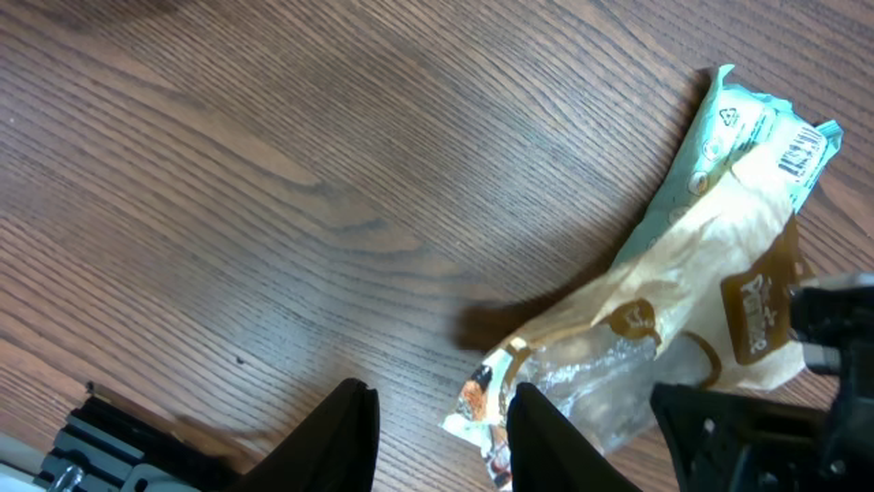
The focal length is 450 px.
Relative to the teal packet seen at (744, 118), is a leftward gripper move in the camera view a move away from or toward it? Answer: away from
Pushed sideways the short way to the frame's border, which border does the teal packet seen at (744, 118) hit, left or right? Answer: right
